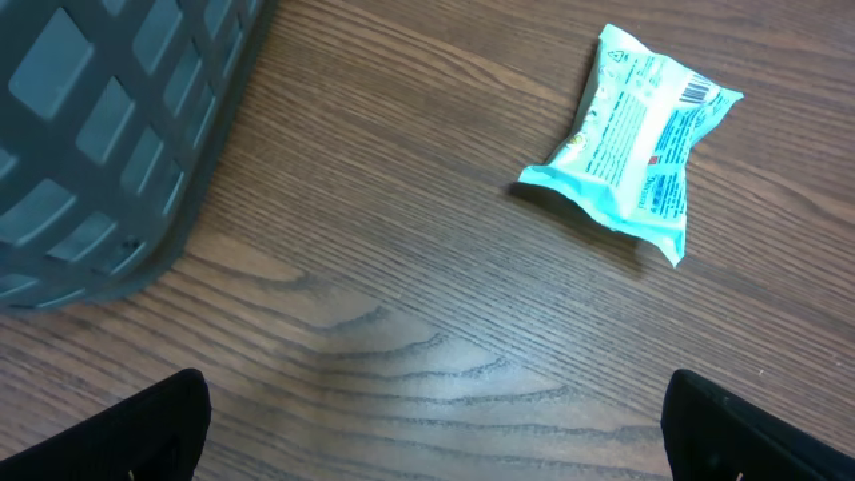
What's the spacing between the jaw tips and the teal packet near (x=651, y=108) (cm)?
20.6
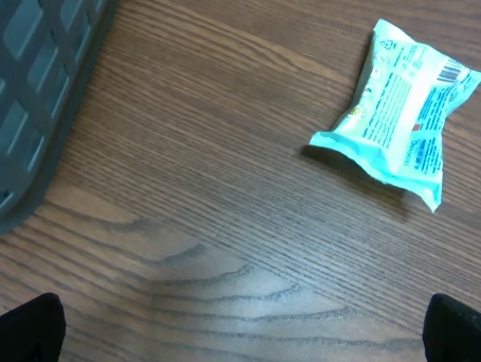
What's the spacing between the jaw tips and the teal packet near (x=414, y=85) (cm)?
20.7
